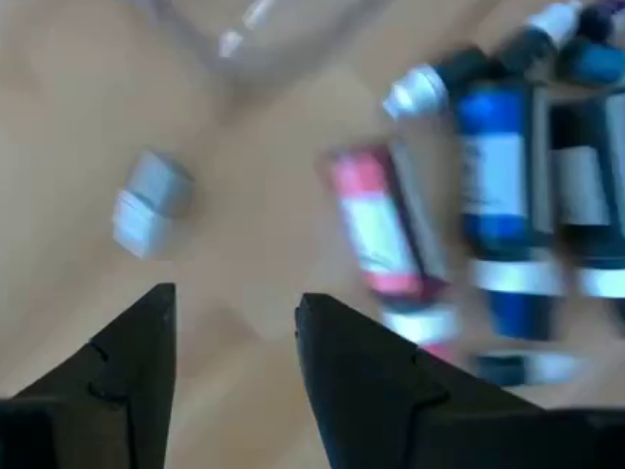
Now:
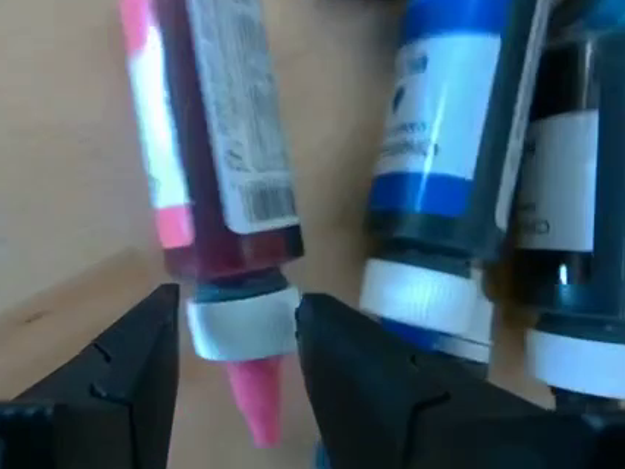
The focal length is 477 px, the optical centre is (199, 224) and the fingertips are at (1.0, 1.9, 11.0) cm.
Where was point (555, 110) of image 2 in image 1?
[566, 145]
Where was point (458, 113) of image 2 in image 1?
[504, 180]
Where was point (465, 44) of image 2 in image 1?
[500, 142]
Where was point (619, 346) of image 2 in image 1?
out of view
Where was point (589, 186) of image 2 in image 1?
[594, 188]
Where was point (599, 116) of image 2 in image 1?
[590, 149]
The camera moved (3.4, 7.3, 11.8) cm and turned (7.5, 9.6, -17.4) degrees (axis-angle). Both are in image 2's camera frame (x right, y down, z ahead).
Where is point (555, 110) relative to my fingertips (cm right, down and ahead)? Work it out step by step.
Match in image 1: (566, 145)
Lens distortion: small
Corrected for the turn = (566, 145) rotated by (-7.5, -9.6, 17.4) degrees = (451, 302)
Disparity in y = 302 - 110 = 192 px
Pixels from centre = 302 - 224 = 78 px
Depth = (focal length · move down - pixels from centre · move ahead) / disparity = (477 · 7.3 - 78 · 11.8) / 192 = (3482.1 - 920.4) / 192 = 2561.7 / 192 = 13.3 cm
Right of the camera ≈ 10.1 cm
Down from the camera ≈ -3.2 cm
Offset = (right, down, depth) - fingertips = (10.1, -3.2, 13.3) - (1.0, 1.9, 11.0) = (9.1, -5.1, 2.3) cm
Would the fingertips close on that exact spot? no
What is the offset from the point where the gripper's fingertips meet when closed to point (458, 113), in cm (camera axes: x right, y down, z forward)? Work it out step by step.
Match in image 1: (504, 180)
Lens distortion: small
Corrected for the turn = (504, 180) rotated by (-7.5, -9.6, 17.4) degrees = (395, 317)
Disparity in y = 317 - 113 = 204 px
Pixels from centre = 317 - 224 = 93 px
Depth = (focal length · move down - pixels from centre · move ahead) / disparity = (477 · 7.3 - 93 · 11.8) / 204 = (3482.1 - 1097.4) / 204 = 2384.7 / 204 = 11.7 cm
Right of the camera = (x - centre x) · depth / focal length = (458 - 199) · 11.7 / 477 = 6.4 cm
Down from the camera = (y - centre y) · depth / focal length = (113 - 224) · 11.7 / 477 = -2.7 cm
Offset = (right, down, depth) - fingertips = (6.4, -2.7, 11.7) - (1.0, 1.9, 11.0) = (5.4, -4.6, 0.7) cm
Would the fingertips close on that exact spot? no
